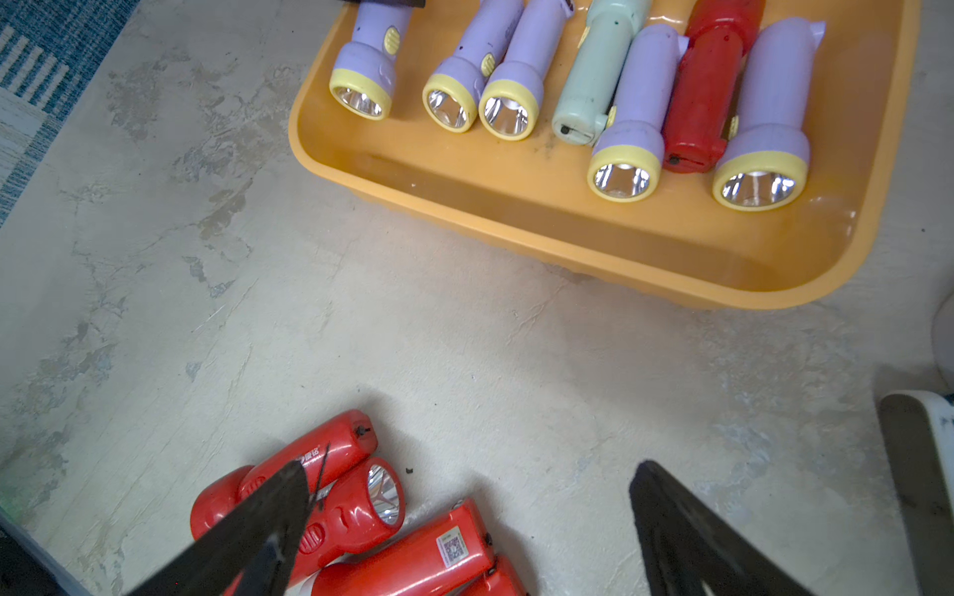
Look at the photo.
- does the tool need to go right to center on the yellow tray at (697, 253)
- yes
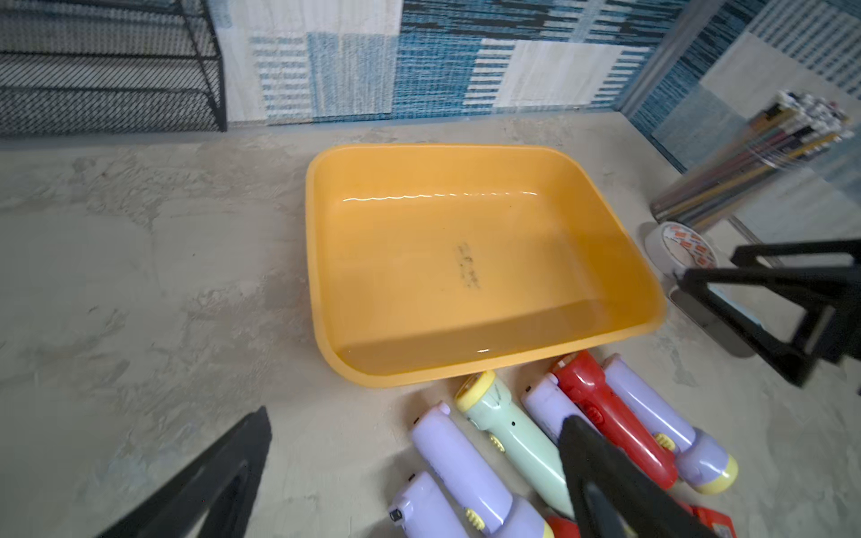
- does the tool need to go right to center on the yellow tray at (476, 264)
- yes
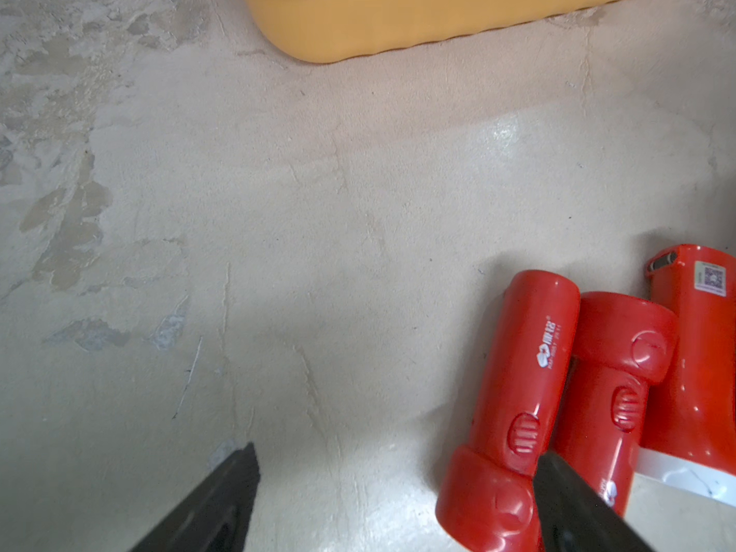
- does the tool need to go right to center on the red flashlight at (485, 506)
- yes
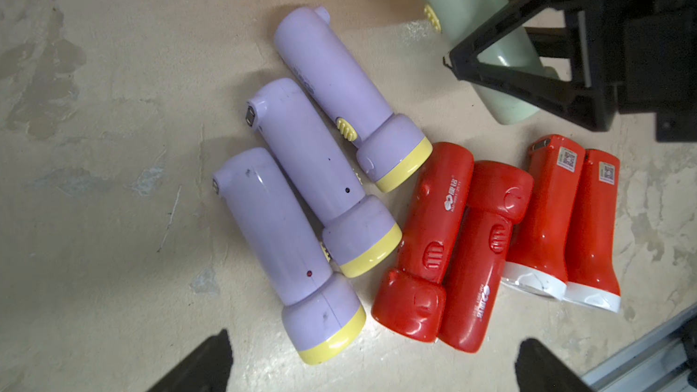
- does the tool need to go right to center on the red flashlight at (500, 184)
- yes
